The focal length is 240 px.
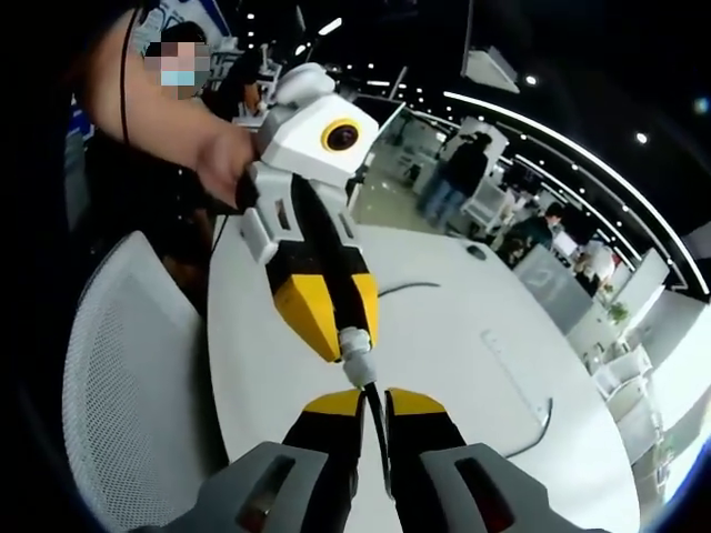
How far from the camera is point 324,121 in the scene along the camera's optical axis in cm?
11.8

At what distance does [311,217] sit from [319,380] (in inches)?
9.83

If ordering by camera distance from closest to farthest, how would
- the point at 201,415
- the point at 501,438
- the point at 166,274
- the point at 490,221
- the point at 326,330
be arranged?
the point at 326,330
the point at 201,415
the point at 166,274
the point at 501,438
the point at 490,221

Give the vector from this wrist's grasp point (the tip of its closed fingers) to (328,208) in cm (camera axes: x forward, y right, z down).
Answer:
(2.6, -3.0, -10.7)

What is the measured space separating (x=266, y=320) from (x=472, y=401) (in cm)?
40.1

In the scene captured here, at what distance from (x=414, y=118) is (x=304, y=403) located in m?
5.485

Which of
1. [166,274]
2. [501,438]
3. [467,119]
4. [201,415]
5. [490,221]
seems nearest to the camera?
[201,415]

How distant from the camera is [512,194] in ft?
8.522

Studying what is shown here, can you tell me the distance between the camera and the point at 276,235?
11.3cm

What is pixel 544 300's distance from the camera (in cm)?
87.8

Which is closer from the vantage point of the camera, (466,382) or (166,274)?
(166,274)

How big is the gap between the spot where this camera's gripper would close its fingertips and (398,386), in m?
0.256

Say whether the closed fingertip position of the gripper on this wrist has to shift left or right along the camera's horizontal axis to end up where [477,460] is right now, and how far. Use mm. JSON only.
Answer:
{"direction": "right", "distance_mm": 26}

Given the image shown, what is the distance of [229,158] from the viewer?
0.138 meters

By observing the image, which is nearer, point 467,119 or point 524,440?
point 524,440

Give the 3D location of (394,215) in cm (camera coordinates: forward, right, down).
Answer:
(294.8, 36.6, -77.7)

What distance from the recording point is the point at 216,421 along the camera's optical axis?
0.213 metres

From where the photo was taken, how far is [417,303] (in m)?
0.529

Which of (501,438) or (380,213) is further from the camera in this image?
(380,213)

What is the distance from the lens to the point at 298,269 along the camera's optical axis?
11.2 cm

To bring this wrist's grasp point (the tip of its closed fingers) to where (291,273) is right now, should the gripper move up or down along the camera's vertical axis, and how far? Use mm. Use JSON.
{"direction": "up", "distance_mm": 63}

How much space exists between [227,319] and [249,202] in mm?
270

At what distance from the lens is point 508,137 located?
393.9cm

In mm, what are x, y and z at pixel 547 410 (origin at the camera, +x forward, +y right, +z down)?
(401, 472, 351)

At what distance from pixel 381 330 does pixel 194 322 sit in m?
0.329

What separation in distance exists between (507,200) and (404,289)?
8.887 feet

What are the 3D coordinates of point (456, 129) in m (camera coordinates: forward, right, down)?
(4.293, 2.026, -3.329)
